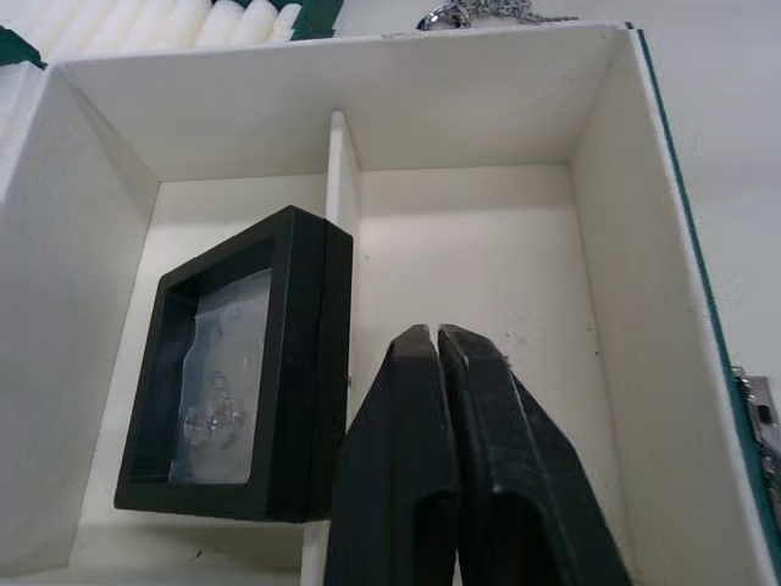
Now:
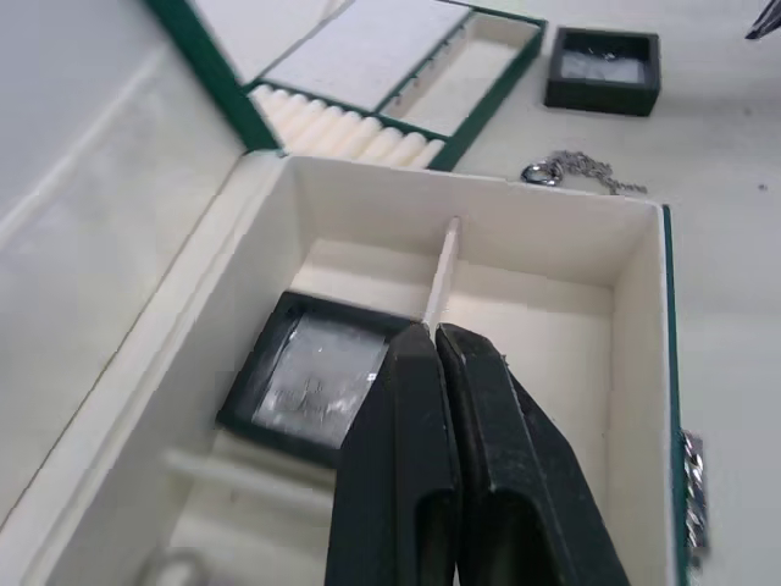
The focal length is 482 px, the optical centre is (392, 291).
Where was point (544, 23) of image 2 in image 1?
out of view
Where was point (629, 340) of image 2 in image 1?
[609, 231]
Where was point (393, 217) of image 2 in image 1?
[249, 129]
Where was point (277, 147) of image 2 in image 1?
[31, 55]
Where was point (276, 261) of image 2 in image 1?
[90, 237]
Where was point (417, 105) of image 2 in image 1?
out of view
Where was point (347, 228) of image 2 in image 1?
[191, 160]
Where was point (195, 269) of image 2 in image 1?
out of view
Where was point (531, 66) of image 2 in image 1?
out of view
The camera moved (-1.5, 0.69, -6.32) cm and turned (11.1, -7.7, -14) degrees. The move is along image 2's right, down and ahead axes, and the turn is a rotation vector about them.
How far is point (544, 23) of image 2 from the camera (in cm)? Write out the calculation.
Match in image 1: out of view, so can't triangulate
Depth by eye ≈ 34.2 cm
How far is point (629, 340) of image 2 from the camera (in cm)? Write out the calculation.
Match in image 1: (609, 231)
Lens distortion: small
With the camera's turn undone = (609, 231) rotated by (-11.1, 7.7, 14) degrees = (691, 390)
Shift in x = 691 - 629 = 62 px
Pixels from centre = 691 - 392 = 299 px
Depth = (focal length × move right - pixels from centre × move ahead) / shift = (482 × (-1.5) - 299 × (-6.32)) / 62 = (-723 - (-1889.68)) / 62 = 1166.68 / 62 = 18.8 cm
